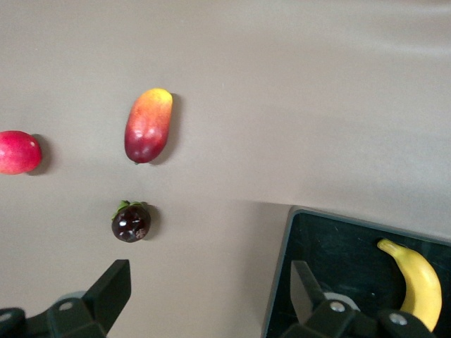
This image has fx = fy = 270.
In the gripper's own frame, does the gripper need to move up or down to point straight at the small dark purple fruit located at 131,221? down
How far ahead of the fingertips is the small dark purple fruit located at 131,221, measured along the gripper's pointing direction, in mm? 253
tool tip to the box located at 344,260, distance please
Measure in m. 0.330
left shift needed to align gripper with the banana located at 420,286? no
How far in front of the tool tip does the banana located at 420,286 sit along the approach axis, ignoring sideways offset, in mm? 201
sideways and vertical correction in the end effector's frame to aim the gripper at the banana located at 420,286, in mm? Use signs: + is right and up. (276, -114)
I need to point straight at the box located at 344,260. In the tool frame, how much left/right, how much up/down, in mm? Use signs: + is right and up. (192, -98)
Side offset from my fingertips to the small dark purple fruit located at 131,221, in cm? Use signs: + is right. -13.9
